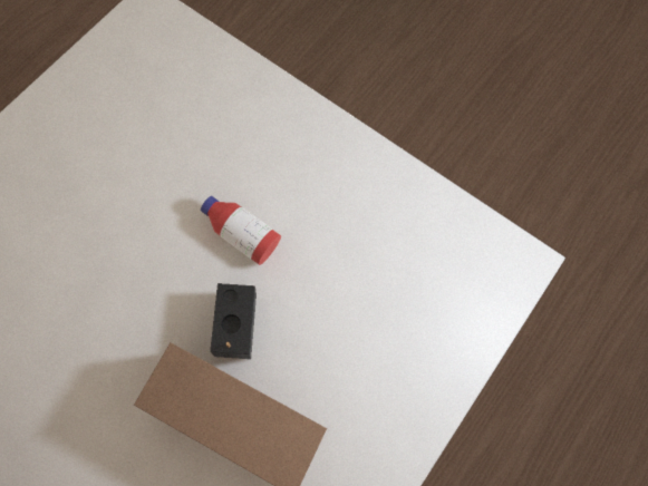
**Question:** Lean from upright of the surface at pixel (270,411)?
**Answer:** 90 deg

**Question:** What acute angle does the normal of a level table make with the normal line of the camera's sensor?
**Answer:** 19 deg

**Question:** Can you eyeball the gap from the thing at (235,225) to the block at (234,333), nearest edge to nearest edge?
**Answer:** 1.6 inches

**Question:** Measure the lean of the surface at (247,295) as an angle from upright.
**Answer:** 90 deg

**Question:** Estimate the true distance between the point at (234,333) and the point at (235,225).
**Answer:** 6.3 inches

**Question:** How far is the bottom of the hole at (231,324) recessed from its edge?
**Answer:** 0.6 inches

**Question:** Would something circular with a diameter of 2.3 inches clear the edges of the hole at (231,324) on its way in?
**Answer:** No

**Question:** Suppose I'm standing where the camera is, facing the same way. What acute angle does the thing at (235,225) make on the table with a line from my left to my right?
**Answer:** 36 deg

